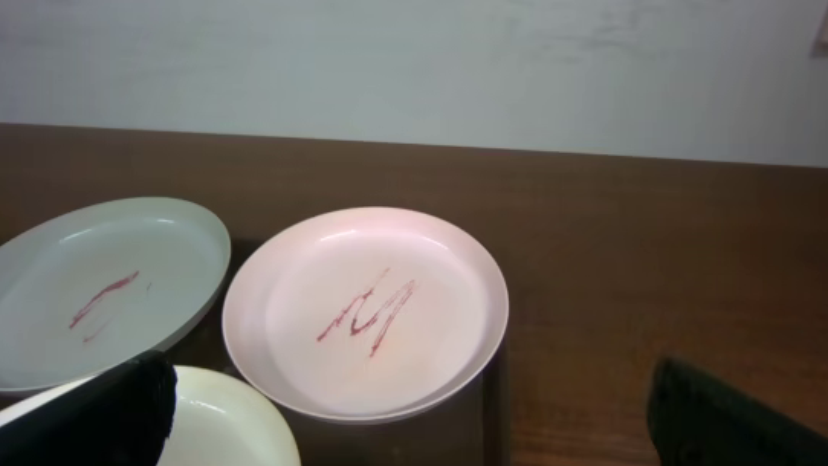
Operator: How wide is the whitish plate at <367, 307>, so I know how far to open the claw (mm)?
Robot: 183mm
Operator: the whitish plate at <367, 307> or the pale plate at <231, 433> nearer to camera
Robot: The pale plate
